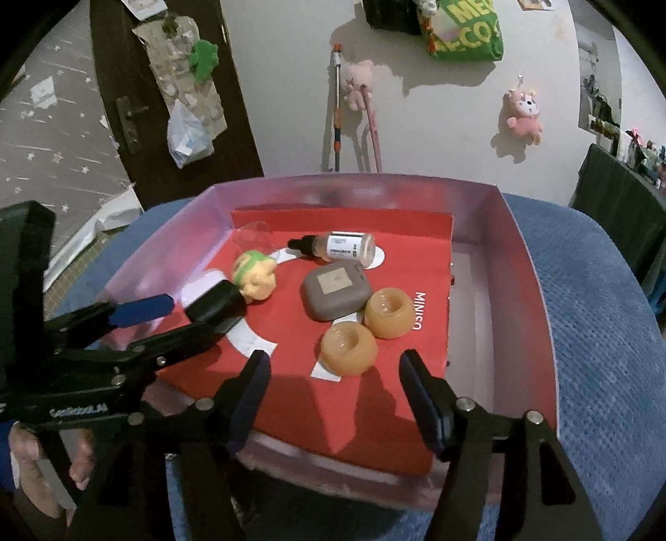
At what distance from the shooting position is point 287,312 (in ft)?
0.68

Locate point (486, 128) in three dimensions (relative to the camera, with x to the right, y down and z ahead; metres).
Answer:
(0.698, -0.731, 0.835)

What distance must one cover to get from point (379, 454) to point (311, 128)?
4.629 feet

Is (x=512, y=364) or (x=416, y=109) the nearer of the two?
(x=512, y=364)

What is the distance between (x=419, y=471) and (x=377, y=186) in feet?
0.73

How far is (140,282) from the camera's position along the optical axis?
0.20 m

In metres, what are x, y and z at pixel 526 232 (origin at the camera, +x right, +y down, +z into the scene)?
(0.227, -0.066, 0.232)

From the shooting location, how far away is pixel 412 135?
101.2cm

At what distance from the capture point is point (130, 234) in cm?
42.6

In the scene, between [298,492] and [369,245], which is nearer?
[298,492]

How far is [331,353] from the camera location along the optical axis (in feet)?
0.50

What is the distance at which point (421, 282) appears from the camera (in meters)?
0.20

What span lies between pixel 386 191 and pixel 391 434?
0.644 feet

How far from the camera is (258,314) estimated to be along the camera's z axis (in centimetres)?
20.8

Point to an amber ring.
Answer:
(348, 349)

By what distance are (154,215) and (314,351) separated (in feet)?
1.76

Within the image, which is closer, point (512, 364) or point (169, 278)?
point (512, 364)

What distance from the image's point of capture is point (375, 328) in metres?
0.17
